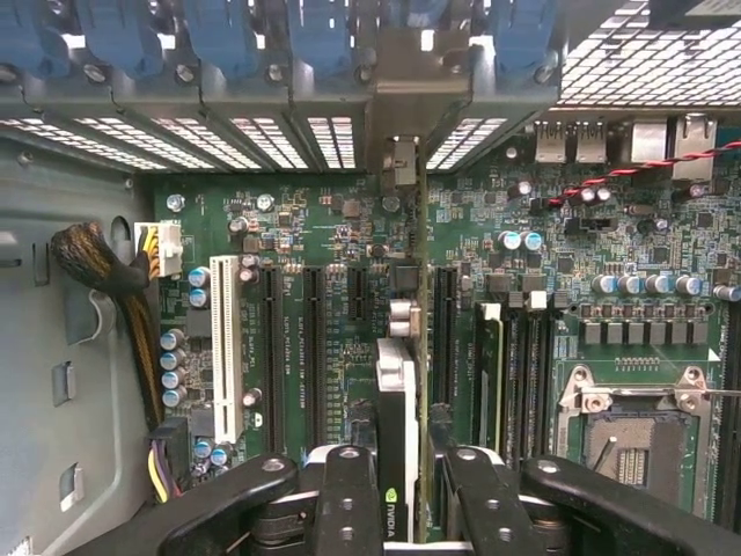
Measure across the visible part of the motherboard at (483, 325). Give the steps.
Actual size ≈ 27.5 cm
Edges: (161, 308), (728, 338)
Size in pixels = √((728 − 161)² + (338 − 308)²) = 568 px
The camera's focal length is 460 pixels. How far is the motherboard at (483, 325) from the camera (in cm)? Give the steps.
Distance = focal length × actual size / size in pixels = 460 × 27.5 / 568 = 22.3 cm
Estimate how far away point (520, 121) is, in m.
0.122
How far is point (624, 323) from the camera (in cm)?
21.5
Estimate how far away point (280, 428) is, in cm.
22.1
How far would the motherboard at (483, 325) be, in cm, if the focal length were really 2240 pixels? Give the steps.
Distance = focal length × actual size / size in pixels = 2240 × 27.5 / 568 = 108.5 cm
